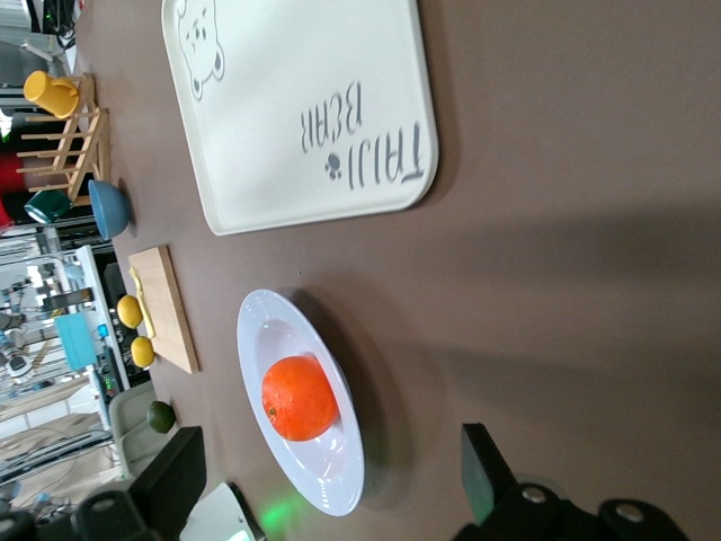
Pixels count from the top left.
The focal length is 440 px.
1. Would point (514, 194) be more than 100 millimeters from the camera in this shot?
Yep
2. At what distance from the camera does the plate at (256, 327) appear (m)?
Around 0.44 meters
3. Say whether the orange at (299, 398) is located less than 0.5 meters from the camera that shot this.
Yep
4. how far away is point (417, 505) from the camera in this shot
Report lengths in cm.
Around 35 centimeters
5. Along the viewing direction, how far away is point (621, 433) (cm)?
Around 20 centimeters
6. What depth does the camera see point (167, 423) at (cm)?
Around 114 centimeters
